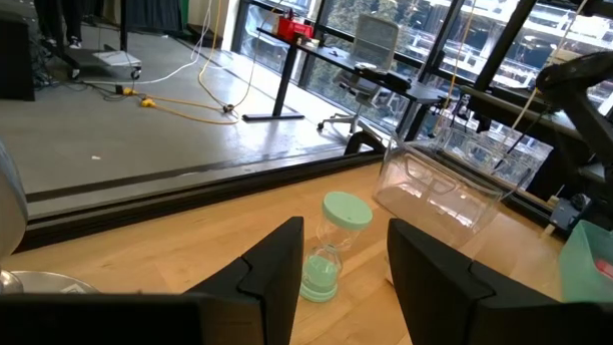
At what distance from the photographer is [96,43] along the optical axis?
3.238 m

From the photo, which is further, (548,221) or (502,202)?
(502,202)

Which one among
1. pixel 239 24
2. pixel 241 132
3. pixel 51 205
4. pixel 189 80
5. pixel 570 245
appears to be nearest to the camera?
pixel 570 245

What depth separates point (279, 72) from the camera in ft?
14.201

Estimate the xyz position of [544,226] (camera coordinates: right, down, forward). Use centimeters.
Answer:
(45.9, 10.4, 60.8)

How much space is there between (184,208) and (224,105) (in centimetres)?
286.8

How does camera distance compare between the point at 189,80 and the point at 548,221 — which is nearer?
the point at 548,221

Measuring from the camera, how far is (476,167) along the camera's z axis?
0.612 meters

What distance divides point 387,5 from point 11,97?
10.907 ft

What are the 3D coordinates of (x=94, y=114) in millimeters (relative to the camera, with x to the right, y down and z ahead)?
(-1463, -397, 2261)

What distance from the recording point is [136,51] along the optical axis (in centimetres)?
378.1

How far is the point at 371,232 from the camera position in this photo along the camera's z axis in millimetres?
430

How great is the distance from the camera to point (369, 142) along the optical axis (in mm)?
669

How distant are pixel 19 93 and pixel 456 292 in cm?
286.3

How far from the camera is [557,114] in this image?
3.254 ft

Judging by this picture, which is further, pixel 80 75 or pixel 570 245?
pixel 80 75

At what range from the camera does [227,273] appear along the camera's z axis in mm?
67

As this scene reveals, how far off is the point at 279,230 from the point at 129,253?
0.257m

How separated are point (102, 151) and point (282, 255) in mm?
2171

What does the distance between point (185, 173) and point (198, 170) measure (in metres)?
0.086

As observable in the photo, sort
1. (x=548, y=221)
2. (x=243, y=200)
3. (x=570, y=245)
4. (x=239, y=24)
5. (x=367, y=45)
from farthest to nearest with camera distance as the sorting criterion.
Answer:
1. (x=239, y=24)
2. (x=367, y=45)
3. (x=548, y=221)
4. (x=570, y=245)
5. (x=243, y=200)

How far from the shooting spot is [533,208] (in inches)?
25.01

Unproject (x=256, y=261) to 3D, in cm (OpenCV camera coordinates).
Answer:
(-1.1, 2.0, 7.2)
